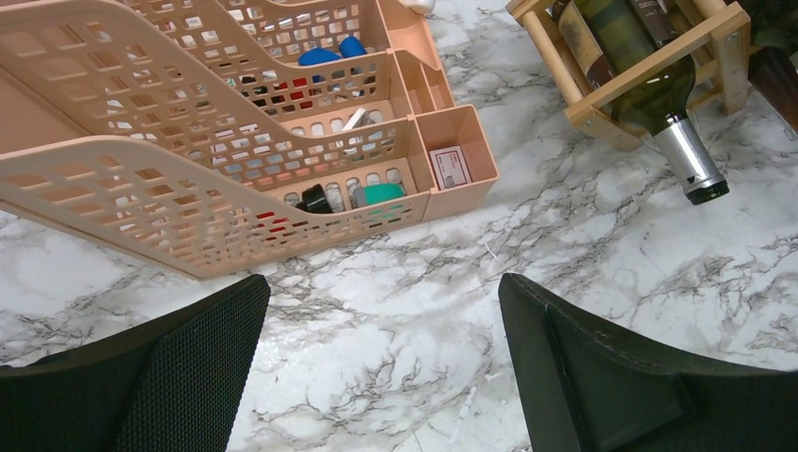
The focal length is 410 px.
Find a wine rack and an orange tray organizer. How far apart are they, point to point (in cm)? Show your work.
Wine rack: pixel (713, 23), depth ≈ 27.4 cm
Orange tray organizer: pixel (101, 77), depth ≈ 24.8 cm
Offset in the image plane ≈ 39.9 cm
Depth offset = 27.4 - 24.8 = 2.6 cm
Total distance = √(offset in the image plane² + depth offset²) = √(39.9² + 2.6²) = 40.0 cm
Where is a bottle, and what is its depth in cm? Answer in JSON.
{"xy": [632, 30], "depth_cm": 33.1}
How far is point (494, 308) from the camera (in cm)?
44.2
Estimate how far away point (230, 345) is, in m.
0.12
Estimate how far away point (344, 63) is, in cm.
41.6
